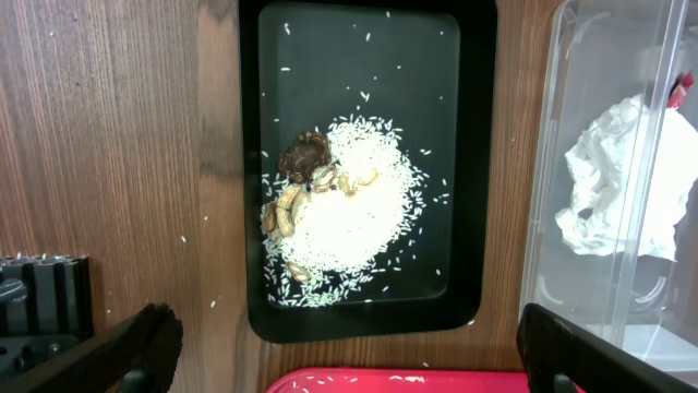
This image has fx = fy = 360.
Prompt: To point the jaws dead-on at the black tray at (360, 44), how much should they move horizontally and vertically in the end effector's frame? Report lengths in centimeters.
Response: 1 cm right and 6 cm up.

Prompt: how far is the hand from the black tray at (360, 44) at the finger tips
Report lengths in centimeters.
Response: 25 cm.

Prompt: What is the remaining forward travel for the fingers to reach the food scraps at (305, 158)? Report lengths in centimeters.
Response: 19 cm.

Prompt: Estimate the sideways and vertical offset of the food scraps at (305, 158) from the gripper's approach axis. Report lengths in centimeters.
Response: 3 cm left and 2 cm down.

